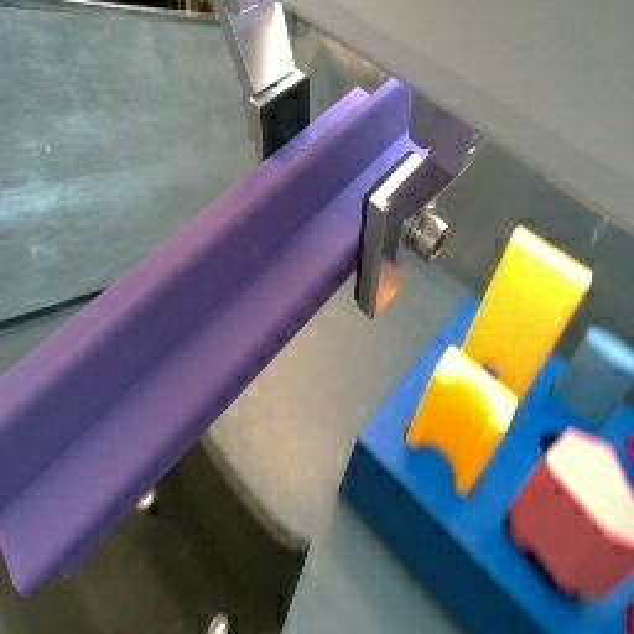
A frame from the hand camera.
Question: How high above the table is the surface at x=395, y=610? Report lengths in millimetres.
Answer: 0

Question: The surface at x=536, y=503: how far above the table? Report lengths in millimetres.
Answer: 83

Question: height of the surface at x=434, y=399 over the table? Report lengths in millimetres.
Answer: 85

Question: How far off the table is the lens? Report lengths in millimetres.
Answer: 240

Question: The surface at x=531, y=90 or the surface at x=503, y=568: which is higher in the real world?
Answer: surface at x=531, y=90

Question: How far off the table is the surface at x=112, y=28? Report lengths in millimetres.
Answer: 126

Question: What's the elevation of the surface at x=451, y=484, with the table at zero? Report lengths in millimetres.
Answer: 52

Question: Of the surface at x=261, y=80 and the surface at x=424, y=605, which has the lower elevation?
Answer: surface at x=424, y=605

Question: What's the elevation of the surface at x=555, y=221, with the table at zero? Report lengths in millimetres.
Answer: 115

